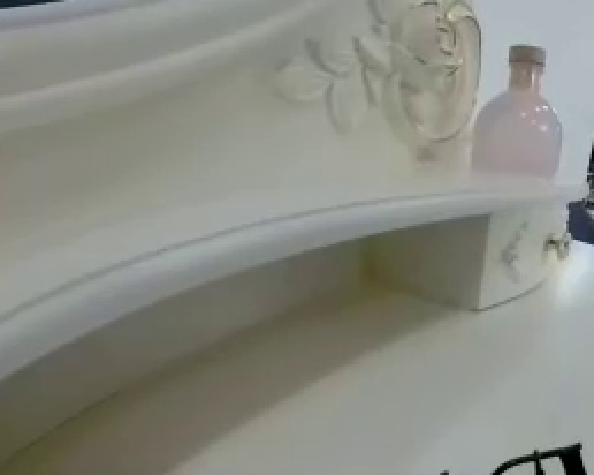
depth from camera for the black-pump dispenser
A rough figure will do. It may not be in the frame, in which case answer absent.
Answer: absent
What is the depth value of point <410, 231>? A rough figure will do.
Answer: 0.26 m
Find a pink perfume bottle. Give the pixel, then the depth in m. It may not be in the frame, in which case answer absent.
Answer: <521, 116>, 0.25 m
